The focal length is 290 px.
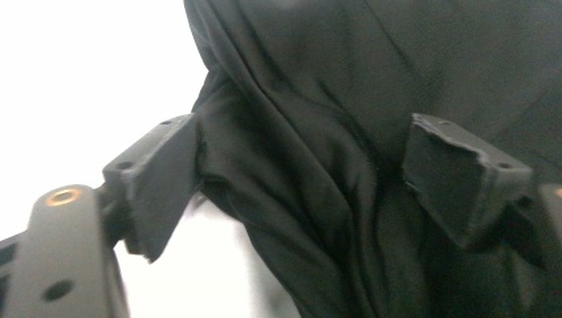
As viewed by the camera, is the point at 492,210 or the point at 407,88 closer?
the point at 492,210

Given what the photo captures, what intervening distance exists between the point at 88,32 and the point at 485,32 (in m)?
0.174

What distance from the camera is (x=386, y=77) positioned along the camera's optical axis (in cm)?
11.8

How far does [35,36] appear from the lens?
4.54 inches

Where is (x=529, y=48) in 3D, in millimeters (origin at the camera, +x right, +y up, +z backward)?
(110, 49, -126)

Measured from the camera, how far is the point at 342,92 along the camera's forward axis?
0.116 m

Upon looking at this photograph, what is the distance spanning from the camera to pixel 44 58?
11.3 centimetres

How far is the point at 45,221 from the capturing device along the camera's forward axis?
57 mm

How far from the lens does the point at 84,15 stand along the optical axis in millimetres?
124

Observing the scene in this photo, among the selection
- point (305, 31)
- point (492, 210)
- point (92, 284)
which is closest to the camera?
point (92, 284)

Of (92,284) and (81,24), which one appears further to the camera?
(81,24)

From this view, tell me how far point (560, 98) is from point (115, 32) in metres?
0.195

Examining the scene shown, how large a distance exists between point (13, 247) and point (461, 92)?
152 millimetres

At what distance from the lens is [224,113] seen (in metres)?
0.108

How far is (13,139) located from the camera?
9.9cm

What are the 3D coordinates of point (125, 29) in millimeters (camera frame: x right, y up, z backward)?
(-68, 57, -126)

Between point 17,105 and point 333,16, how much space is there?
125 millimetres

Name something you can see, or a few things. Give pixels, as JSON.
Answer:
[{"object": "black cloth", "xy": [312, 100]}]
